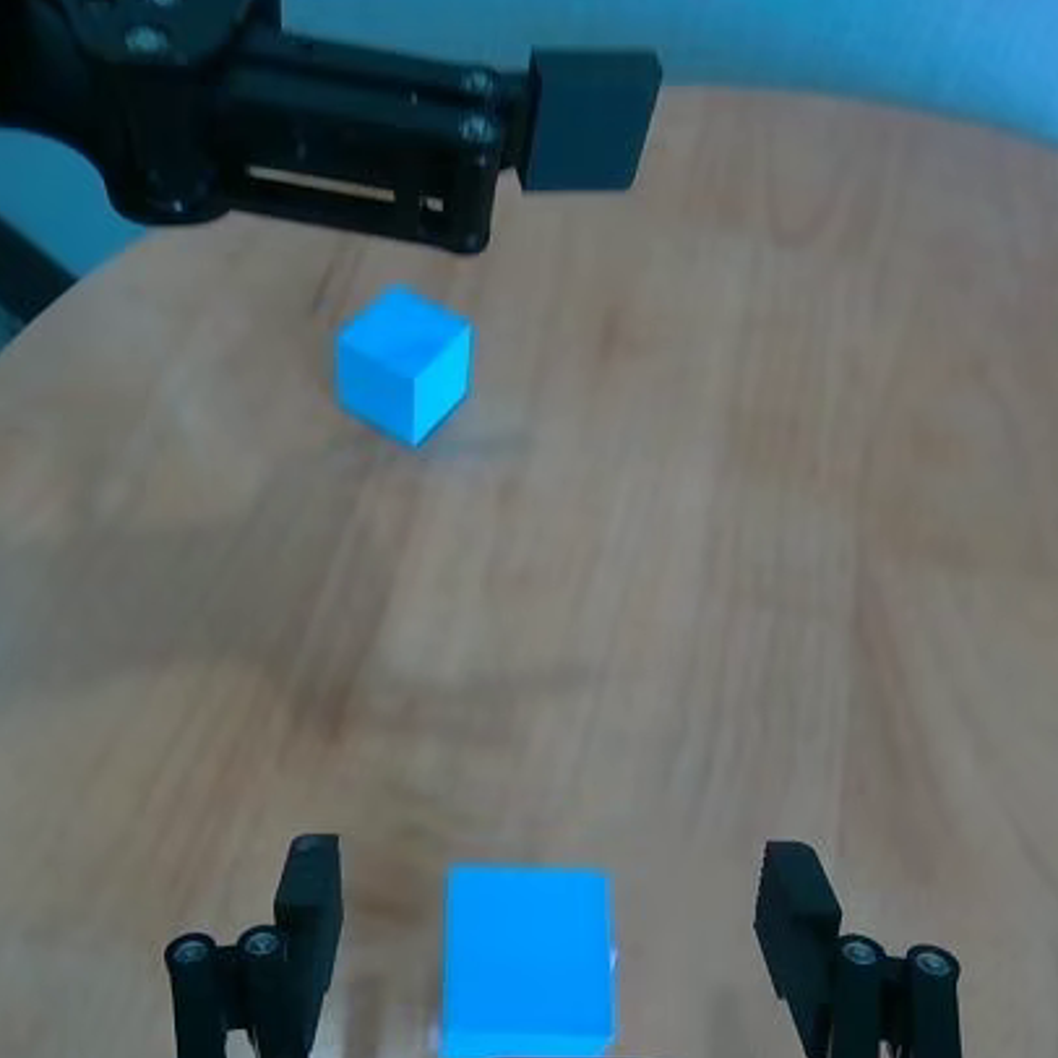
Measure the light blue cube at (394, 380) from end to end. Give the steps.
Real size ≈ 4.2 cm
Endpoints: (373, 424), (434, 303)
Size in pixels = √((434 - 373)² + (424 - 303)²) = 136 px
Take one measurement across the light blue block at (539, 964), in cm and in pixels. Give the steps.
Real size ≈ 3.5 cm
Endpoints: (446, 964), (613, 964)
Size in pixels = 613 - 446 = 167 px
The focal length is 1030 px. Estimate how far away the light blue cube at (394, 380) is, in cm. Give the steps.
Depth = focal length × real size / size in pixels = 1030 × 4.2 / 136 = 31.8 cm
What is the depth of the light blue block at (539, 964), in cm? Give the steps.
Depth = focal length × real size / size in pixels = 1030 × 3.5 / 167 = 21.6 cm
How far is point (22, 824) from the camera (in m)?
0.253
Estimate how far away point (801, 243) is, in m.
0.395
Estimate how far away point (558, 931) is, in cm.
21.7
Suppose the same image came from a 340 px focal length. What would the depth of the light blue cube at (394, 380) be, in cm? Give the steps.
Depth = focal length × real size / size in pixels = 340 × 4.2 / 136 = 10.5 cm
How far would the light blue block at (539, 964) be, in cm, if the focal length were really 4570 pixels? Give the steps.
Depth = focal length × real size / size in pixels = 4570 × 3.5 / 167 = 95.8 cm
